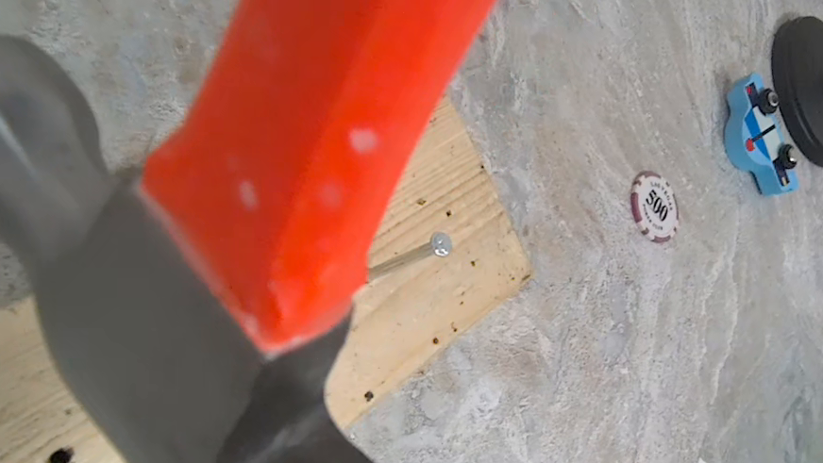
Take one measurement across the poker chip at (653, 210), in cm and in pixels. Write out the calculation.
Physical span ≈ 4.0 cm
Opposite edges: (646, 171), (660, 243)
Apparent span = √((660 - 646)² + (243 - 171)²) = 73 px
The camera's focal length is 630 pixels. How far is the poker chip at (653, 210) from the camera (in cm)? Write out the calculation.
Distance = focal length · physical span / apparent span = 630 · 4.0 / 73 = 34.5 cm
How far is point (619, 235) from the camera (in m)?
0.353
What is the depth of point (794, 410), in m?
0.434
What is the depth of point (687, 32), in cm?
42.0
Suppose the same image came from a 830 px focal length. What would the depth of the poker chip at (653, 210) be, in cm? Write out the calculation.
Distance = focal length · physical span / apparent span = 830 · 4.0 / 73 = 45.5 cm
